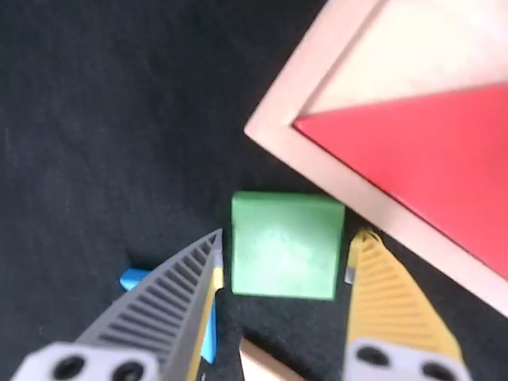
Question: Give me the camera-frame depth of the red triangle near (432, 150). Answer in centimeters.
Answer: ~10.2cm

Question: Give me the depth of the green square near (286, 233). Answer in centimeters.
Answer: ~11.1cm

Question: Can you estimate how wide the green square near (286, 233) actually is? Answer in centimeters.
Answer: ~3.3cm

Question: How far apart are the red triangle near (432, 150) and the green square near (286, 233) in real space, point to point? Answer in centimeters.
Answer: ~4.8cm

